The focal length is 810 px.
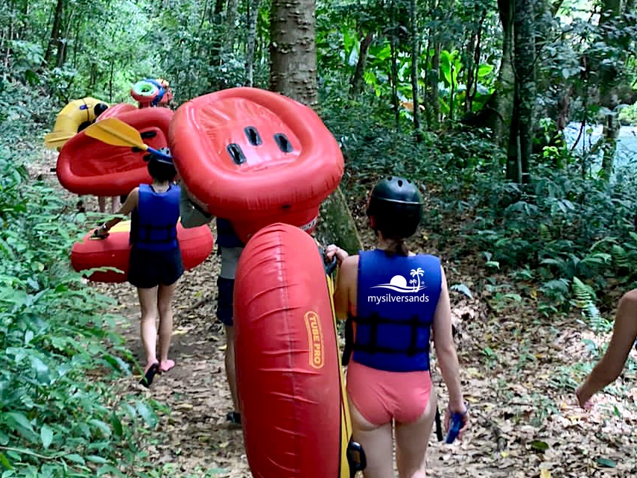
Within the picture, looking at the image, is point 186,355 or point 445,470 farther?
point 186,355

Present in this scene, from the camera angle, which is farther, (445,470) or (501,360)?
(501,360)

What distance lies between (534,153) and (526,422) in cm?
631

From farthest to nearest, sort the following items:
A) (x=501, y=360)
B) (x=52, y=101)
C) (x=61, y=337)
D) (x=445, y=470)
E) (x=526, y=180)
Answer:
(x=52, y=101), (x=526, y=180), (x=501, y=360), (x=445, y=470), (x=61, y=337)

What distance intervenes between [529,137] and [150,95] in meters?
4.90

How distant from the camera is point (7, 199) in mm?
6781

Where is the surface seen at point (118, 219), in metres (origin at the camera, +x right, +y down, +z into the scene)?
(-1.65, -0.16, 6.60)

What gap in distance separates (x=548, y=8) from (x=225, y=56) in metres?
6.15

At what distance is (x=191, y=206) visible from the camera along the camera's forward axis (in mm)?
4888

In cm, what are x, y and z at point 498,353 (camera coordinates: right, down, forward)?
(147, 94, 681)

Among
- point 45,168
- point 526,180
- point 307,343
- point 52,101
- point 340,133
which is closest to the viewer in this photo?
point 307,343

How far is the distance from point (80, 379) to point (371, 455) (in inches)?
87.7

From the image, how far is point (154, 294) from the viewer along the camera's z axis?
6329mm

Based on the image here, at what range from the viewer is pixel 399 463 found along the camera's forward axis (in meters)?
3.70

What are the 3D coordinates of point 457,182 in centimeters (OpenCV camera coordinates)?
(171, -70, 1025)

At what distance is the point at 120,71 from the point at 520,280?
68.4 ft

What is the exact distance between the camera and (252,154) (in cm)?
440

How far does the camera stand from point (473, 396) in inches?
240

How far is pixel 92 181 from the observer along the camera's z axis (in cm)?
874

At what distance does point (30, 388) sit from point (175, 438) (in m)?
1.89

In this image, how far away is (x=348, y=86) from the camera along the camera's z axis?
16.3 metres

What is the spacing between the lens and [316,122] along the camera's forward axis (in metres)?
4.71

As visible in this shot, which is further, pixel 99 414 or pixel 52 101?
pixel 52 101
